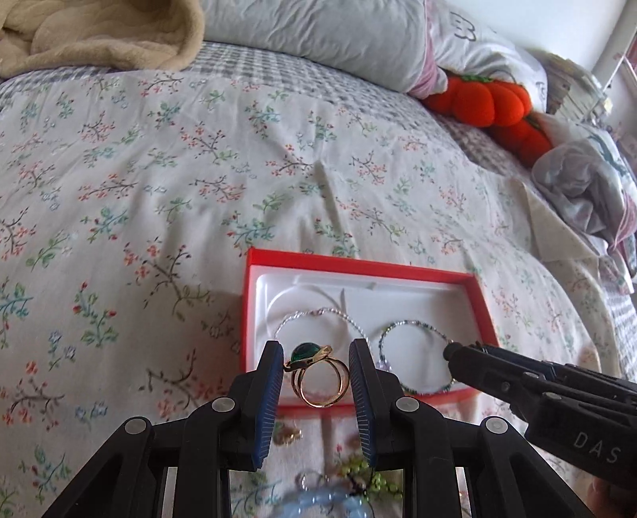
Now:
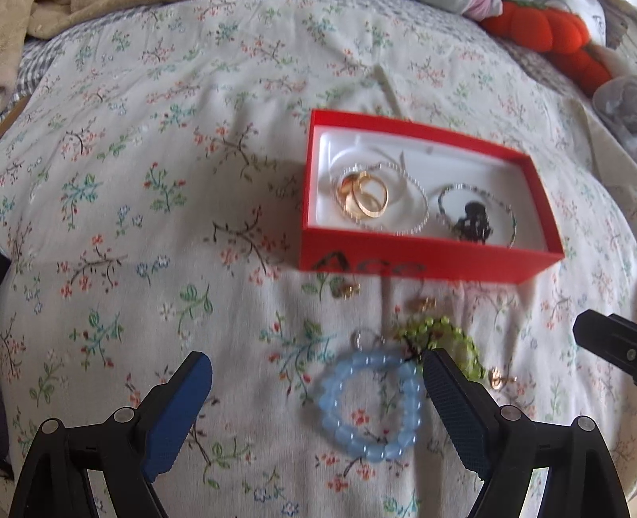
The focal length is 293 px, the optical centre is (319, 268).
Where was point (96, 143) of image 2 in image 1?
[26, 242]
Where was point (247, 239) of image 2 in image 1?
[183, 389]
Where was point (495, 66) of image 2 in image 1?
[437, 155]
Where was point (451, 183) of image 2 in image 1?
[393, 321]
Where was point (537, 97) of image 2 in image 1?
[478, 182]
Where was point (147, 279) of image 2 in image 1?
[87, 425]
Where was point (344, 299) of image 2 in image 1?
[286, 445]
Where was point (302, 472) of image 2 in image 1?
out of view
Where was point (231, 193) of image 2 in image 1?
[163, 332]
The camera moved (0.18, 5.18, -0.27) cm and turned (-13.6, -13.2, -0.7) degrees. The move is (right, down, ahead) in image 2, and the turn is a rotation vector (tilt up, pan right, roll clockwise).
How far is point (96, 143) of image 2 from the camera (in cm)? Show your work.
Same point in image 1: (26, 242)
Lens distortion: too large to triangulate
Estimated depth ≈ 19.7 cm
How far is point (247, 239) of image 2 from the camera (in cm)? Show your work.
Same point in image 1: (183, 389)
Lens distortion: too large to triangulate
Estimated depth ≈ 18.6 cm
